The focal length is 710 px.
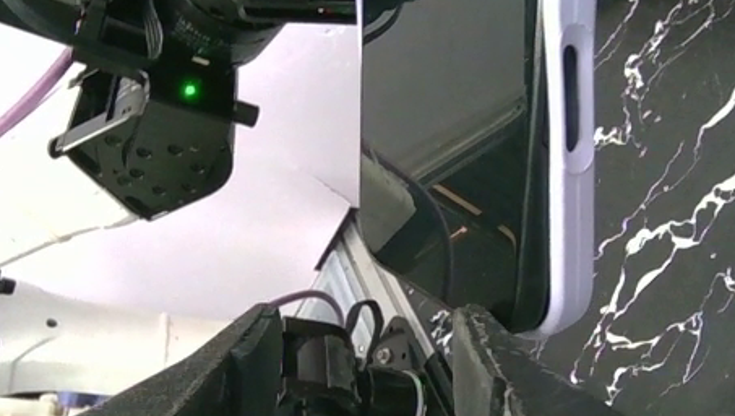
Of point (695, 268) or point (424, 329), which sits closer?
point (695, 268)

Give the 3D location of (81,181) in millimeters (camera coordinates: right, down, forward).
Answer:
(-131, -12, 329)

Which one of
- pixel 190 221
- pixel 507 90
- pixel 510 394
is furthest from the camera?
pixel 190 221

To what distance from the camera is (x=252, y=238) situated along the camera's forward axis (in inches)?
31.97

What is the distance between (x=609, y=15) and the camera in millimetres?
543

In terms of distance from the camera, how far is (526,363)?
106 mm

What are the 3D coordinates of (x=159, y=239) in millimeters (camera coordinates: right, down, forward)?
(-227, 35, 783)

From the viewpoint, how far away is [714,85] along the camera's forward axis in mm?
433

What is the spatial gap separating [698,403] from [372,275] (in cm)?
41.8

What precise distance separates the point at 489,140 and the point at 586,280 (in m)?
0.03

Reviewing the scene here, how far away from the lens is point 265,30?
0.28 metres

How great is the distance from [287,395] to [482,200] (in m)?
0.40

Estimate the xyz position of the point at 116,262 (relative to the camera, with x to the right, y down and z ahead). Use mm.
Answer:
(-275, 60, 782)

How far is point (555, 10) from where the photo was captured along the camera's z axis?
0.12 m

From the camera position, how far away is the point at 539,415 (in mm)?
84

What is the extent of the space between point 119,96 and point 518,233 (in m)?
0.23

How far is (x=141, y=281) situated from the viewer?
80.2 centimetres

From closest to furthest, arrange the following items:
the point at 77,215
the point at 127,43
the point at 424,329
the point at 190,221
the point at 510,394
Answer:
the point at 510,394
the point at 127,43
the point at 77,215
the point at 424,329
the point at 190,221

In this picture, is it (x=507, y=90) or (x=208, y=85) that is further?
(x=208, y=85)

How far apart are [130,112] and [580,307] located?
22.3cm

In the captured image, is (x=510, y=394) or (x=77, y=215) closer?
(x=510, y=394)

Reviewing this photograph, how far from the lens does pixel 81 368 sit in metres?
0.46
